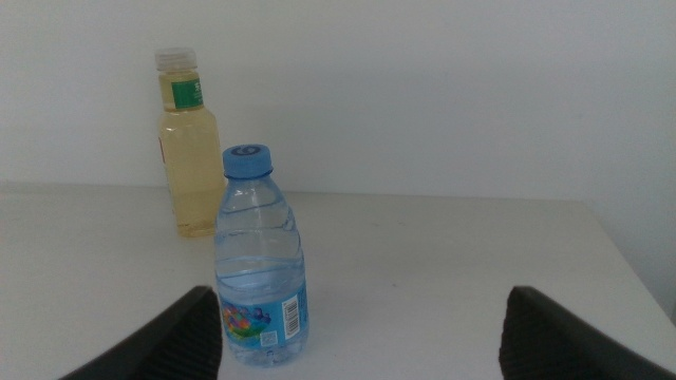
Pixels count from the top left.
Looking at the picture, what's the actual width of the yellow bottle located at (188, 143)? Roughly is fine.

6 centimetres

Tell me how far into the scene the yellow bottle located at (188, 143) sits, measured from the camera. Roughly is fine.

51 centimetres

